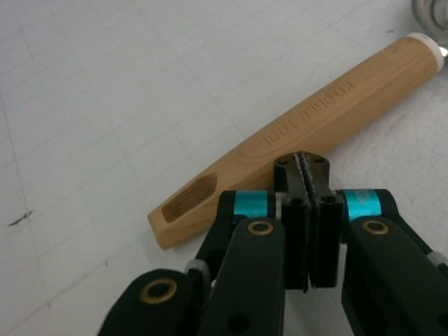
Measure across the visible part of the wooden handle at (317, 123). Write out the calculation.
Physical size ≈ 12.8 cm
Endpoints: (154, 231), (437, 46)
Size in pixels = √((437 - 154)² + (231 - 46)²) = 338 px
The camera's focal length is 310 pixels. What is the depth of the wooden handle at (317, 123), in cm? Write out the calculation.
Distance from the camera = focal length × physical size / size in pixels = 310 × 12.8 / 338 = 11.7 cm
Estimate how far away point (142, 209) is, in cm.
12.1
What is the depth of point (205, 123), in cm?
13.7
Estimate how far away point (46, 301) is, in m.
0.110
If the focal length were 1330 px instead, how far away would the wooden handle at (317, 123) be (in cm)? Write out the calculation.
Distance from the camera = focal length × physical size / size in pixels = 1330 × 12.8 / 338 = 50.4 cm
